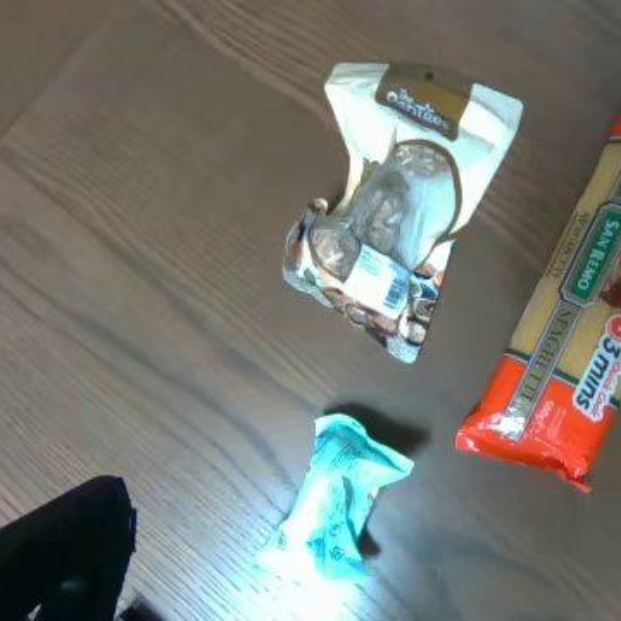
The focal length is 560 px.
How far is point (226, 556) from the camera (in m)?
0.42
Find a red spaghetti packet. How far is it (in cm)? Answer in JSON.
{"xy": [539, 423], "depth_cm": 38.4}
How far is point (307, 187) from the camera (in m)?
0.46
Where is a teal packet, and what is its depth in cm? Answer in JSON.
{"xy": [309, 551], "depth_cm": 37.5}
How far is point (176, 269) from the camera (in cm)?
45.8
